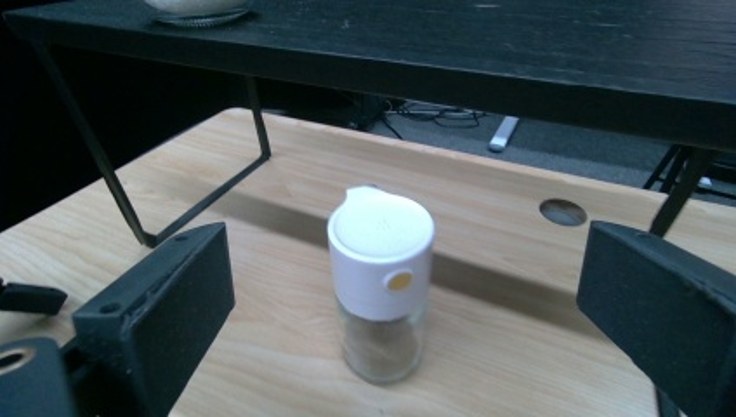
20 mm of clearance, enough for the small shaker jar at (379, 282)? No.
